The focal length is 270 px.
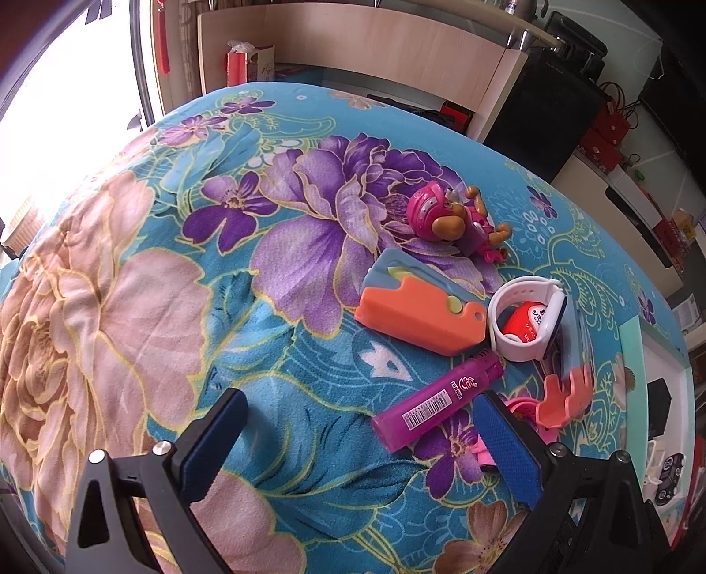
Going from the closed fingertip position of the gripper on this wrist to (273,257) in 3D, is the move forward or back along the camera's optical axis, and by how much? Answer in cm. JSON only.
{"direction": "forward", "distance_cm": 2.2}

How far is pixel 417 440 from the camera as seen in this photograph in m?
0.121

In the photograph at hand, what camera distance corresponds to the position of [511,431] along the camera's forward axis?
7.8cm

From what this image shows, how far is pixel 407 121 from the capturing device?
268 millimetres

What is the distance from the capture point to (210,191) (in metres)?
0.164

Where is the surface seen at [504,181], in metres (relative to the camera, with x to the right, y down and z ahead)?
(0.160, -0.142, 0.241)

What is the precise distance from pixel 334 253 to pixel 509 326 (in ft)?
0.390

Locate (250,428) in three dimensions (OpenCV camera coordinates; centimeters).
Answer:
(-4.9, 5.3, 10.8)

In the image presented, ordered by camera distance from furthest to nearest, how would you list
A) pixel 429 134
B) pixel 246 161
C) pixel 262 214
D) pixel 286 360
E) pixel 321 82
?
pixel 321 82
pixel 429 134
pixel 246 161
pixel 262 214
pixel 286 360

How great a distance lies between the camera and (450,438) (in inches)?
4.85

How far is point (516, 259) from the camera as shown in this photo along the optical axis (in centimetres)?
19.3

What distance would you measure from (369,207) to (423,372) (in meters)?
0.119

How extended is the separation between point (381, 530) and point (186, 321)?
144 mm

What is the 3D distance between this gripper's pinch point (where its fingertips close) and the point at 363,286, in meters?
0.048

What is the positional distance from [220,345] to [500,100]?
3.103 ft

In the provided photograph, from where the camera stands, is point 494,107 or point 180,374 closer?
point 180,374

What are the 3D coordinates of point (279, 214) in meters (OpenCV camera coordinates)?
(-0.052, -0.064, 0.167)

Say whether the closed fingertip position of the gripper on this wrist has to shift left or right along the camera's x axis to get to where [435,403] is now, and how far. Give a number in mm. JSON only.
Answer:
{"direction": "right", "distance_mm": 37}

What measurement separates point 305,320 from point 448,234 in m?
0.104

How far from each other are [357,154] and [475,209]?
0.115 meters

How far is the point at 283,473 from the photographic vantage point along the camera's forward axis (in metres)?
0.102

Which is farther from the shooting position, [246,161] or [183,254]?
[246,161]

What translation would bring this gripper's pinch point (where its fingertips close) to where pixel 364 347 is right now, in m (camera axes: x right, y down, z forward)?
(0.004, -0.016, 0.009)

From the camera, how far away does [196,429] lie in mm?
75

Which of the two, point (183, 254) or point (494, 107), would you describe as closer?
point (183, 254)

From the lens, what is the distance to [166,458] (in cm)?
5.9

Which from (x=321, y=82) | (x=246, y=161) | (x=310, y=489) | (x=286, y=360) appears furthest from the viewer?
(x=321, y=82)
